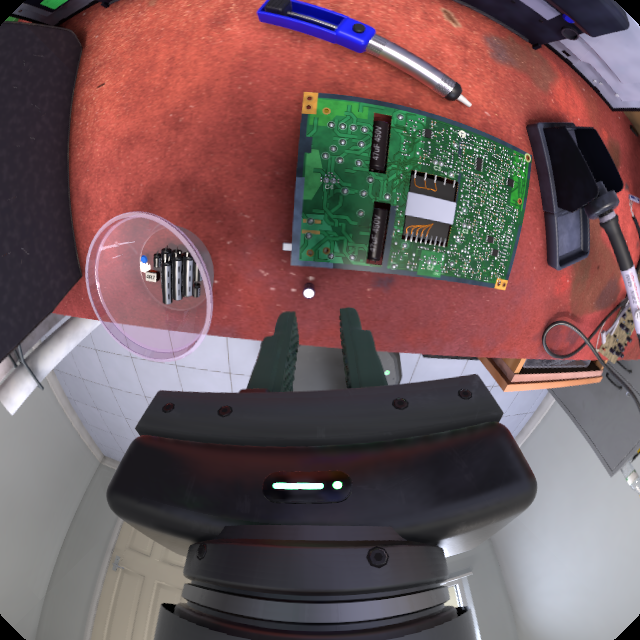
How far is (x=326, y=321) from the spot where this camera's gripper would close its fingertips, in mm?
81

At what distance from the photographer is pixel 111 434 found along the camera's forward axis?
5.153 feet

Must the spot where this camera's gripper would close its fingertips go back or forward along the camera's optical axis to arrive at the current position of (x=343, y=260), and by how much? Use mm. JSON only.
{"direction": "forward", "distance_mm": 32}

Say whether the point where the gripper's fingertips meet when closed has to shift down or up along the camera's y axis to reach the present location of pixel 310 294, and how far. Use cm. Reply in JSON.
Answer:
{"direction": "up", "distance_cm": 2.3}

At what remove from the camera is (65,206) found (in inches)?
6.41

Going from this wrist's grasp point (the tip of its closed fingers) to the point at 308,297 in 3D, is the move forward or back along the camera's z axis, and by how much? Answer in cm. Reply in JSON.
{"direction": "forward", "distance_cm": 5.4}

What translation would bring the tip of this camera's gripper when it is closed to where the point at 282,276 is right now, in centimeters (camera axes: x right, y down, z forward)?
(-3.2, -4.0, 6.0)

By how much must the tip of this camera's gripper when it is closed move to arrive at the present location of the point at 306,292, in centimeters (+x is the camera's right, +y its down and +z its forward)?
(-1.0, -2.5, 5.2)

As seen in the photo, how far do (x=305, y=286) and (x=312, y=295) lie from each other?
1.0cm

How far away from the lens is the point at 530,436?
1.503 metres

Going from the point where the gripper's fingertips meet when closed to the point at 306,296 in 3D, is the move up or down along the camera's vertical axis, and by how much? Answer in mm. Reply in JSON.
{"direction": "up", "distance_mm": 22}

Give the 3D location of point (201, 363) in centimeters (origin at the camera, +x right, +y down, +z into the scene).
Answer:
(-58.7, 21.5, 119.6)

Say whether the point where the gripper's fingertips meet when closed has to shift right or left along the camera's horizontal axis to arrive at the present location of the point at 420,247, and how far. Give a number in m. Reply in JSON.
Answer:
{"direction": "right", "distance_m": 0.080}

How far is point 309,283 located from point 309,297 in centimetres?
1.4

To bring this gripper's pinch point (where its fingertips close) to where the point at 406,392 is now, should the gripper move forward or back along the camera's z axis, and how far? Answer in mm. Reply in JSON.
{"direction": "back", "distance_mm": 92}

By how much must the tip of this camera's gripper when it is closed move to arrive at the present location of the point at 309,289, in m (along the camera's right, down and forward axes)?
(-0.008, -0.027, 0.051)

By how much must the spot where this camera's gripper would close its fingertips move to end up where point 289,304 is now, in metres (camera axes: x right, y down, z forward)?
(-0.027, -0.016, 0.072)

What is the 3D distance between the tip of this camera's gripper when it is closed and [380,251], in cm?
7.9

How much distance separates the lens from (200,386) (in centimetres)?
126.8
